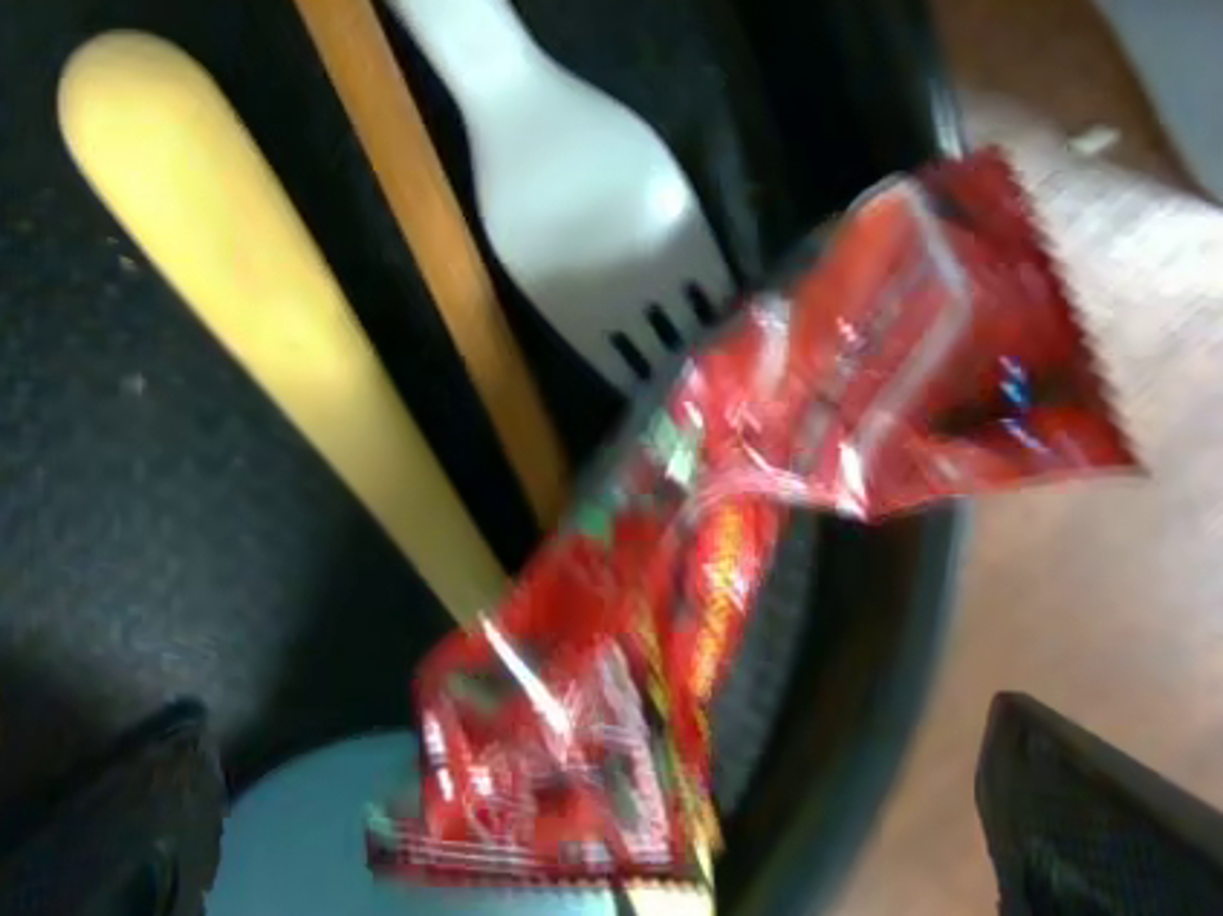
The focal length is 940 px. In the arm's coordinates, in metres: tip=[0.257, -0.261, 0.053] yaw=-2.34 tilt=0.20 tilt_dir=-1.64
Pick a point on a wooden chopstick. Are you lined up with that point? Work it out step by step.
Wooden chopstick: at (403, 212)
Where the gripper would land: (581, 669)
Offset right in the picture ≈ -0.020 m
Offset up in the picture ≈ 0.048 m
Picture right, in the arm's axes = (cos(yaw), sin(yaw)) = (cos(-2.34), sin(-2.34)) = (-0.696, -0.718)
Picture up, in the arm's axes = (-sin(yaw), cos(yaw)) = (0.718, -0.696)
Move = offset right × picture right + offset up × picture up = -0.020 × (-0.696, -0.718) + 0.048 × (0.718, -0.696) = (0.048, -0.019) m
Goal = tip + move = (0.257, -0.261) + (0.048, -0.019) = (0.305, -0.280) m
Distance to move = √(0.048² + (-0.019)²) = 0.052 m
Lined up (within 0.02 m)? 0.052 ≥ 0.02, so no
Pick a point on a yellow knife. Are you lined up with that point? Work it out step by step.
Yellow knife: at (258, 299)
Where the gripper would land: (581, 669)
Offset right in the picture ≈ -0.040 m
Offset up in the picture ≈ 0.037 m
Picture right, in the arm's axes = (cos(yaw), sin(yaw)) = (cos(-2.34), sin(-2.34)) = (-0.696, -0.718)
Picture up, in the arm's axes = (-sin(yaw), cos(yaw)) = (0.718, -0.696)
Move = offset right × picture right + offset up × picture up = -0.040 × (-0.696, -0.718) + 0.037 × (0.718, -0.696) = (0.054, 0.003) m
Goal = tip + move = (0.257, -0.261) + (0.054, 0.003) = (0.311, -0.258) m
Distance to move = √(0.054² + 0.003²) = 0.054 m
Lined up (within 0.02 m)? 0.054 ≥ 0.02, so no
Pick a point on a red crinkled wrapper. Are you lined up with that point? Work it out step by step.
Red crinkled wrapper: at (764, 501)
Where the gripper would land: (581, 669)
Offset right in the picture ≈ 0.024 m
Offset up in the picture ≈ 0.015 m
Picture right, in the arm's axes = (cos(yaw), sin(yaw)) = (cos(-2.34), sin(-2.34)) = (-0.696, -0.718)
Picture up, in the arm's axes = (-sin(yaw), cos(yaw)) = (0.718, -0.696)
Move = offset right × picture right + offset up × picture up = 0.024 × (-0.696, -0.718) + 0.015 × (0.718, -0.696) = (-0.006, -0.028) m
Goal = tip + move = (0.257, -0.261) + (-0.006, -0.028) = (0.251, -0.289) m
Distance to move = √((-0.006)² + (-0.028)²) = 0.029 m
Lined up (within 0.02 m)? 0.029 ≥ 0.02, so no
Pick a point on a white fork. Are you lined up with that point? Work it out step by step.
White fork: at (547, 154)
Where the gripper would land: (581, 669)
Offset right in the picture ≈ -0.001 m
Offset up in the picture ≈ 0.056 m
Picture right, in the arm's axes = (cos(yaw), sin(yaw)) = (cos(-2.34), sin(-2.34)) = (-0.696, -0.718)
Picture up, in the arm's axes = (-sin(yaw), cos(yaw)) = (0.718, -0.696)
Move = offset right × picture right + offset up × picture up = -0.001 × (-0.696, -0.718) + 0.056 × (0.718, -0.696) = (0.041, -0.038) m
Goal = tip + move = (0.257, -0.261) + (0.041, -0.038) = (0.298, -0.299) m
Distance to move = √(0.041² + (-0.038)²) = 0.056 m
Lined up (within 0.02 m)? 0.056 ≥ 0.02, so no
